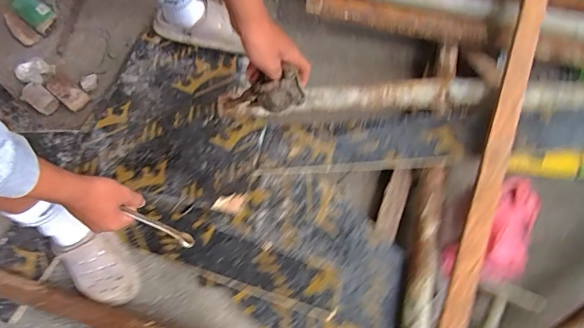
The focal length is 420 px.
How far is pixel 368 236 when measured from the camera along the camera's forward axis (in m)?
0.850

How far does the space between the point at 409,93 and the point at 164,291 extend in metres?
0.652

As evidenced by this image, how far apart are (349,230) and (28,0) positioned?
99.6 centimetres

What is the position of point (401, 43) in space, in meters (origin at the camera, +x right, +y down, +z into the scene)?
(0.268, -0.296, 1.017)

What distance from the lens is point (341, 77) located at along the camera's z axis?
3.376ft

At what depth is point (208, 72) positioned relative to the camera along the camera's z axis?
0.988 m

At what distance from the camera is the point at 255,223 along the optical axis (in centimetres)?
88.5

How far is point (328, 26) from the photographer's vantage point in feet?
3.435

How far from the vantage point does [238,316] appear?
852 millimetres

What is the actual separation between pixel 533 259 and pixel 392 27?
2.068 feet

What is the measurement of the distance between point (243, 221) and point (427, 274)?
0.385 metres

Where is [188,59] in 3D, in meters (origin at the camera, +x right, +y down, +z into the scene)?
(-0.249, -0.252, 1.008)

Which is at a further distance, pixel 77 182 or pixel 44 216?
pixel 44 216

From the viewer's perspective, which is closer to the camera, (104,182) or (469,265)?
(104,182)

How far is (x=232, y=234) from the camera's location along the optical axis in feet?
2.866

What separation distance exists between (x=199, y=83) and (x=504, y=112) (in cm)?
65.8

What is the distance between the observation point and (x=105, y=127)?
90.7cm

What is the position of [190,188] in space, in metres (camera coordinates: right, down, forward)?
(-0.206, 0.050, 0.846)

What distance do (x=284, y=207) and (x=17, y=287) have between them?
0.547 meters

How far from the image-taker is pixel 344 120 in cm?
94.2

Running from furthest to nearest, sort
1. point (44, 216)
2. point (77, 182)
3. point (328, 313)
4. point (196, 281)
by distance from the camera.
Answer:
point (196, 281), point (328, 313), point (44, 216), point (77, 182)

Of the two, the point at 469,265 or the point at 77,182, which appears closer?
the point at 77,182

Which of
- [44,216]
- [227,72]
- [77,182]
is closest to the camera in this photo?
[77,182]
